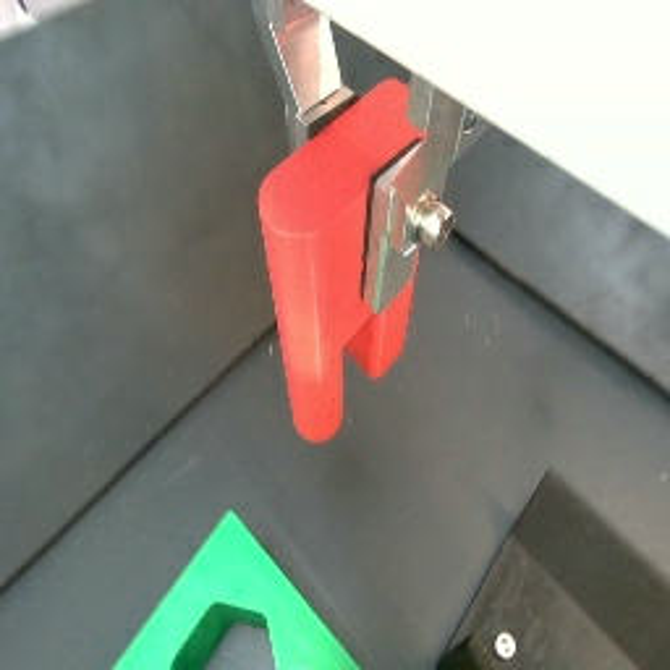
The surface at x=647, y=375 is at a depth of 31 cm.
The surface at x=417, y=618 is at a depth of 25 cm.
The surface at x=663, y=362 appears at a camera distance of 30 cm.
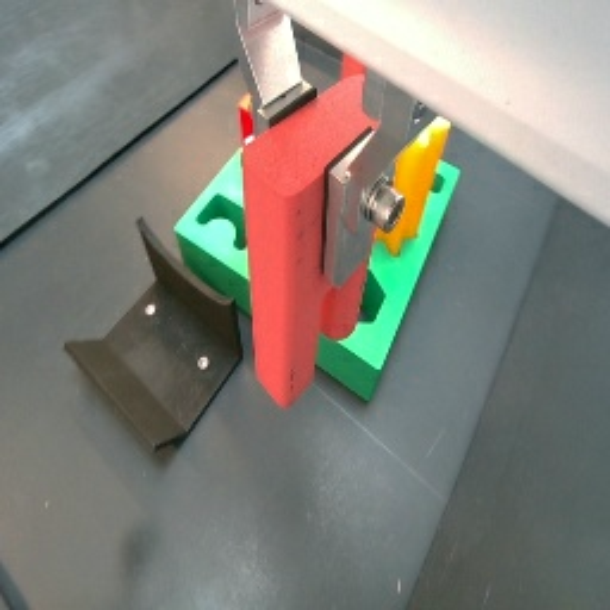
The surface at x=391, y=439 is at a depth of 34 cm.
The surface at x=22, y=72 is at a depth of 43 cm.
The surface at x=184, y=442 appears at a camera distance of 33 cm.
